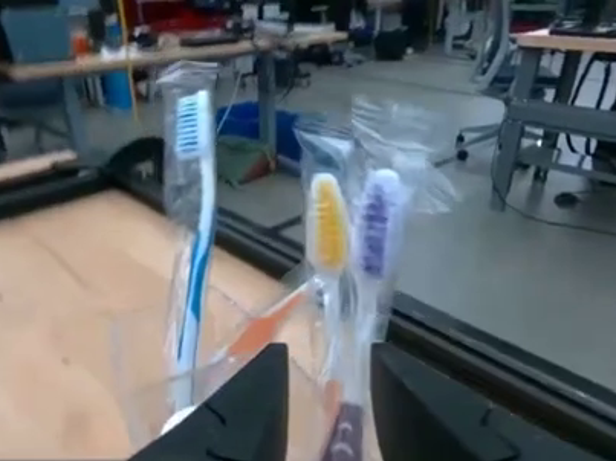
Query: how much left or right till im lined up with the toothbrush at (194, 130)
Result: left by 2.0 in
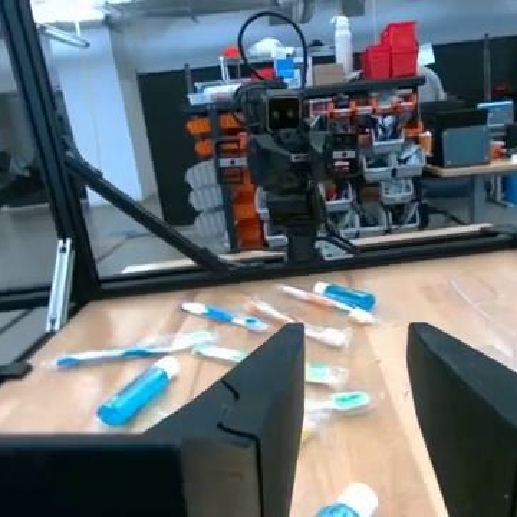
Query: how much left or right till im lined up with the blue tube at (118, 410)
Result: left by 7.3 in
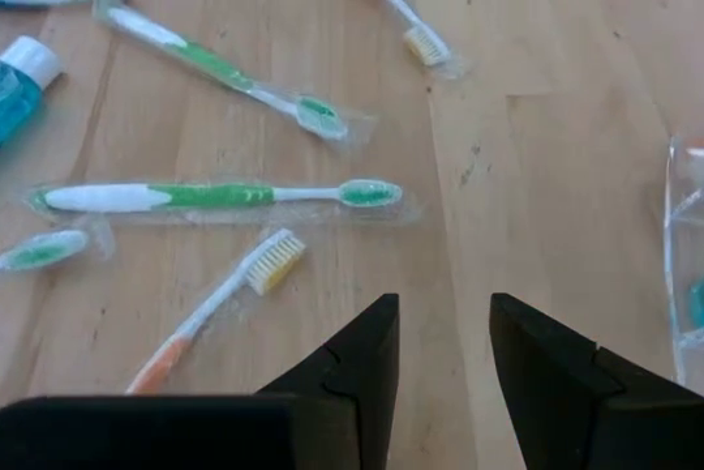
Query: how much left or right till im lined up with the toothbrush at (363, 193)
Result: left by 1.2 in
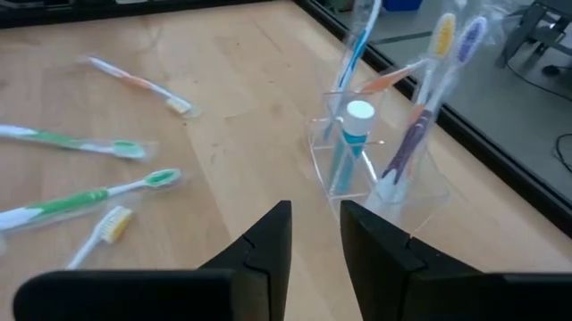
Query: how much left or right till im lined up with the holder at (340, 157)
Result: right by 1.4 in
